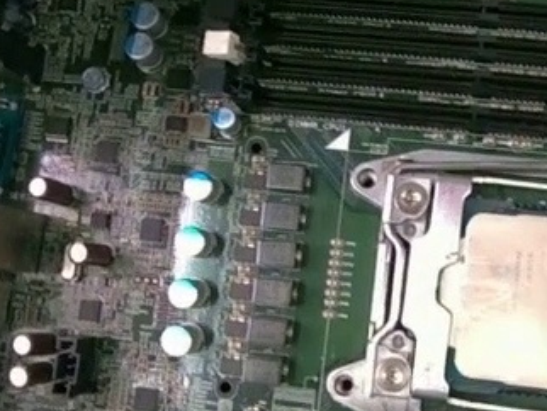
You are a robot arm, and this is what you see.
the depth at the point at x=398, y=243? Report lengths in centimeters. 17.7
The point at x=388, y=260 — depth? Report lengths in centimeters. 17.8
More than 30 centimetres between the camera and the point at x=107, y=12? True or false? False
